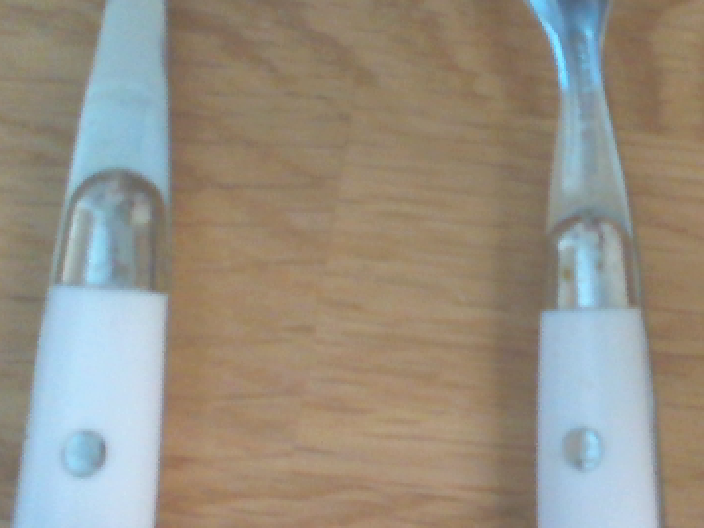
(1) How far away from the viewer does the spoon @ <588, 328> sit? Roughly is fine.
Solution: About 14 centimeters.
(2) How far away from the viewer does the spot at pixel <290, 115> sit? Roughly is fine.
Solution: About 16 centimeters.
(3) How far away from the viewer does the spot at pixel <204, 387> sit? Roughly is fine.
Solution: About 15 centimeters.
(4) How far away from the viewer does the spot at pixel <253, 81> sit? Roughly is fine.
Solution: About 16 centimeters.
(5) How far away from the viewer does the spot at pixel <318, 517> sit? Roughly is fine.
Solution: About 15 centimeters.
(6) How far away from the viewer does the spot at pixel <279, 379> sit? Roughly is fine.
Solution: About 15 centimeters.
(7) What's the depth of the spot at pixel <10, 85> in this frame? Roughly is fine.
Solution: About 15 centimeters.
